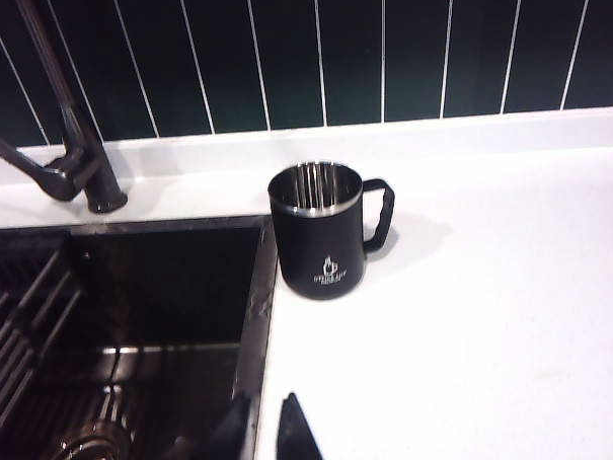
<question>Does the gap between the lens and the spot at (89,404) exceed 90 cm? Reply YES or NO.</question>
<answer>NO.</answer>
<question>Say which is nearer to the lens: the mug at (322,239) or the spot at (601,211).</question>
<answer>The mug at (322,239).</answer>
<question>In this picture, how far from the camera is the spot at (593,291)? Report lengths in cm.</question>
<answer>42.1 cm.</answer>
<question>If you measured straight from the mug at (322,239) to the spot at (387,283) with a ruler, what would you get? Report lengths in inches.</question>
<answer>4.0 in.</answer>
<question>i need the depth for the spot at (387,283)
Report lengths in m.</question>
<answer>0.455 m.</answer>
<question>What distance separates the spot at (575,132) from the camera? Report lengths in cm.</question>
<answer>60.4 cm.</answer>
